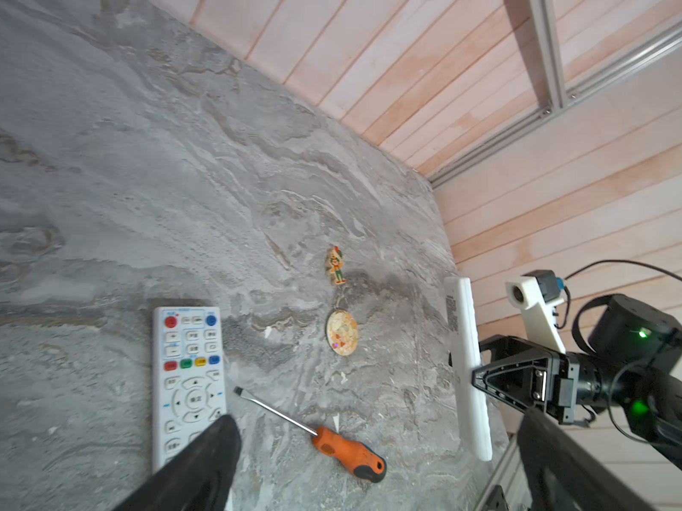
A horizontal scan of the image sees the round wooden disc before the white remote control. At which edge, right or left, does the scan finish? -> left
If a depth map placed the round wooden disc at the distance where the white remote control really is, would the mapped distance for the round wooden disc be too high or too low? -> too low
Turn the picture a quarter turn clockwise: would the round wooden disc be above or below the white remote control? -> below
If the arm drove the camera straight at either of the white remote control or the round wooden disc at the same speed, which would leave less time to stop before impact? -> the white remote control
